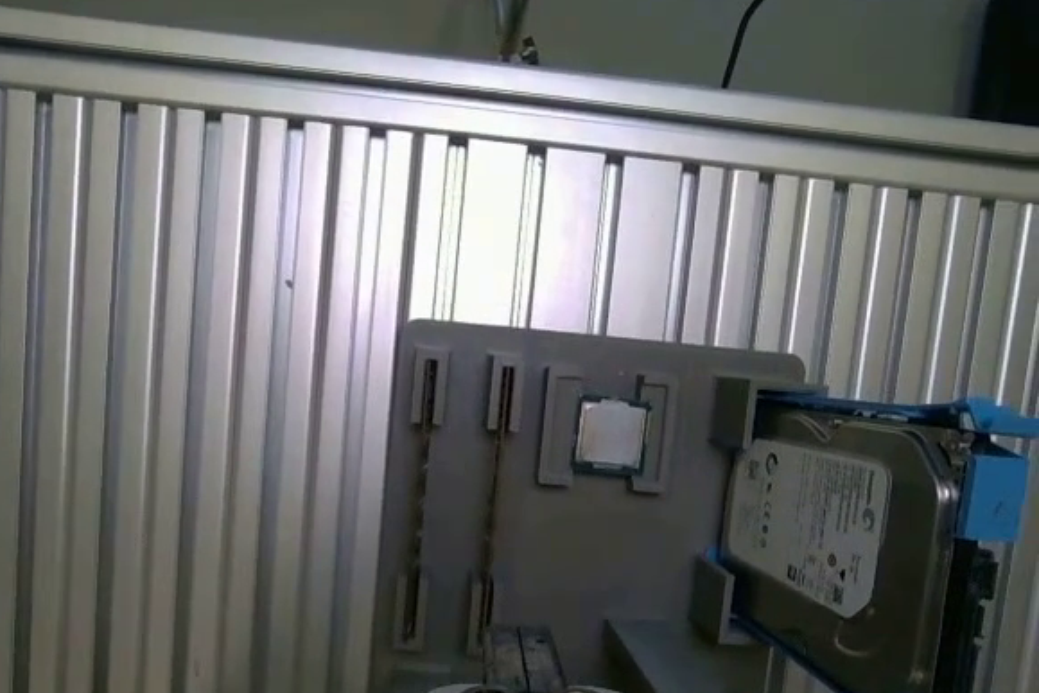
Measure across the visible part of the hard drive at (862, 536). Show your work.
Real span ≈ 10.2 cm
Endpoints: (835, 686), (884, 414)
Apparent span = sqrt((884 - 835)^2 + (686 - 414)^2) = 276 px
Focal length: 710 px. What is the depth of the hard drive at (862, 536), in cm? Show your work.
Depth = focal length * real span / apparent span = 710 * 10.2 / 276 = 26.2 cm
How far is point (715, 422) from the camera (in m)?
0.354
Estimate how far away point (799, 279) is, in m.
0.363
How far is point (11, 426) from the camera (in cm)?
34.8
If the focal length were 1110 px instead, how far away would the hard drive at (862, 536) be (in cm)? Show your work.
Depth = focal length * real span / apparent span = 1110 * 10.2 / 276 = 41.0 cm
